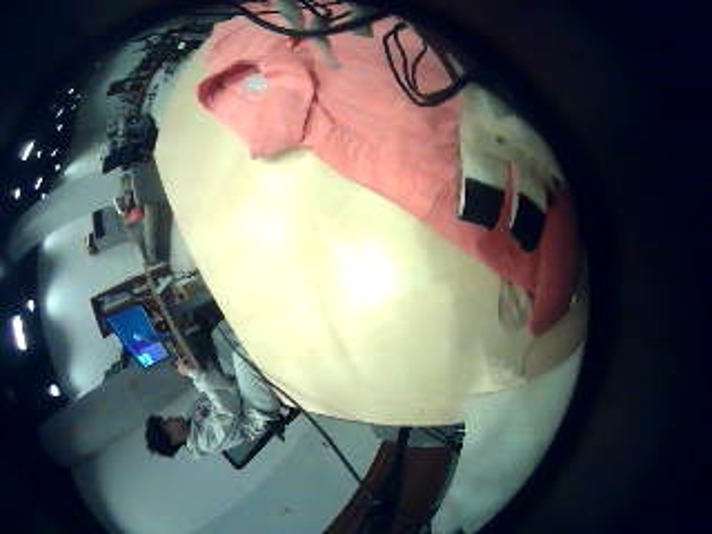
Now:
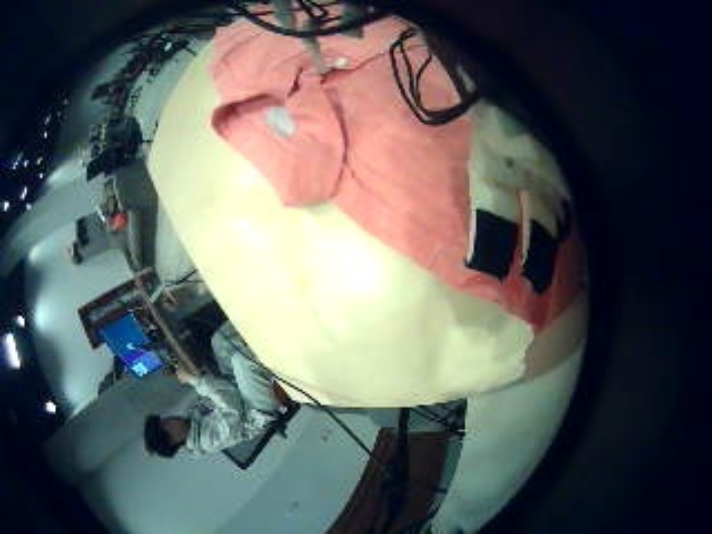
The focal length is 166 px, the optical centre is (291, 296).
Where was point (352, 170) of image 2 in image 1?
[325, 108]
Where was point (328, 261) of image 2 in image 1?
[305, 221]
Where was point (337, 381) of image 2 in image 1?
[325, 385]
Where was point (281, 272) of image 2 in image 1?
[258, 244]
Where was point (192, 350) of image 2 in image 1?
[196, 344]
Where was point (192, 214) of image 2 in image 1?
[184, 194]
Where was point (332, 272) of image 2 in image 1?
[311, 235]
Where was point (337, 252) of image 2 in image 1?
[315, 208]
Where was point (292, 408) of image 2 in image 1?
[292, 411]
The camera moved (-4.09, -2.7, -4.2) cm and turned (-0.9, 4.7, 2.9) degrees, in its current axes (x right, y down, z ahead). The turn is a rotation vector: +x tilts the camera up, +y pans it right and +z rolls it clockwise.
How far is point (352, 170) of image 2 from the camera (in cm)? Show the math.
Match in image 1: (325, 108)
Lens distortion: too large to triangulate
Depth by eye ≈ 11.4 cm
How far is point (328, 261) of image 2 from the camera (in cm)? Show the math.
Match in image 1: (305, 221)
Lens distortion: small
Corrected for the turn = (305, 221) rotated by (0.9, -4.7, -2.9) degrees = (288, 218)
Disparity in y = 218 - 261 = -43 px
Pixels from centre = 218 - 296 = -78 px
Depth = (focal length * move down - pixels from centre * move ahead) / disparity = (166 * (-2.7) - (-78) * (-4.2)) / (-43) = (-448.2 - 327.6) / (-43) = -775.8 / (-43) = 18.0 cm
